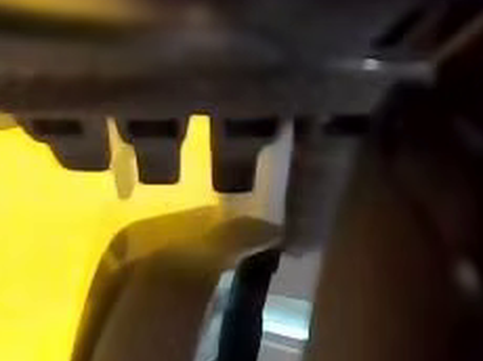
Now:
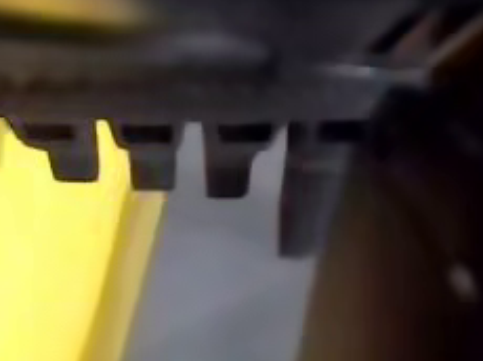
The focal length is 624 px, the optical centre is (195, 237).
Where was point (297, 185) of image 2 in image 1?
on the gripper
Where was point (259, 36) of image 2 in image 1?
on the gripper
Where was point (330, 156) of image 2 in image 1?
on the gripper
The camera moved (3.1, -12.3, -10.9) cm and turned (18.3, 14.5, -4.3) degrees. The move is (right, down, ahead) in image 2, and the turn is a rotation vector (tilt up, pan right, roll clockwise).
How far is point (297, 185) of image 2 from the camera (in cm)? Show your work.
Match in image 1: it moves with the camera, so can't triangulate
Depth ≈ 11.0 cm
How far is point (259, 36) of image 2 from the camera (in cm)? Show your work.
Match in image 1: it moves with the camera, so can't triangulate
Depth ≈ 5.2 cm
